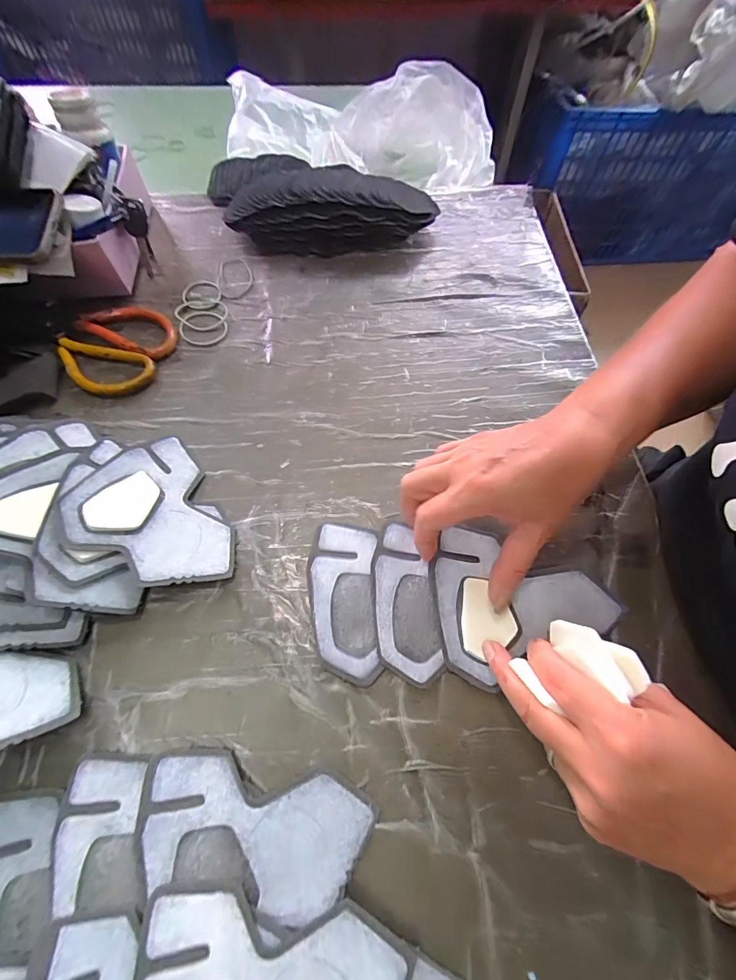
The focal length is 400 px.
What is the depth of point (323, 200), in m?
0.44
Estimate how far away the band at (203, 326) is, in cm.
40.5
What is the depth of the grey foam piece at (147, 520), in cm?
29.8
